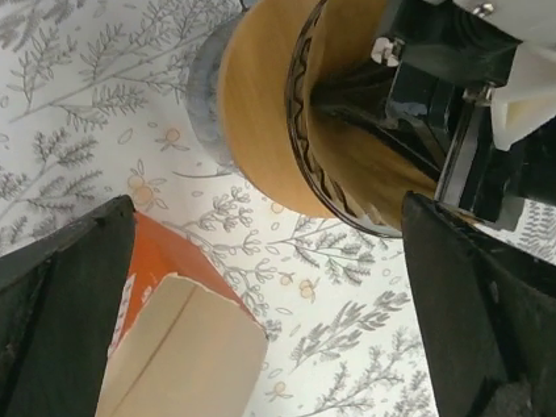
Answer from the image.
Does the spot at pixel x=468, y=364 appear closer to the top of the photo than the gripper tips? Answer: No.
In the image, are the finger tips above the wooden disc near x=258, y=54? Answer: No.
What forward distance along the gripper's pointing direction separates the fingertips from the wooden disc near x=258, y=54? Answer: 0.096 m or so.
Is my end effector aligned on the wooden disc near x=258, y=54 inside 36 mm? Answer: Yes.
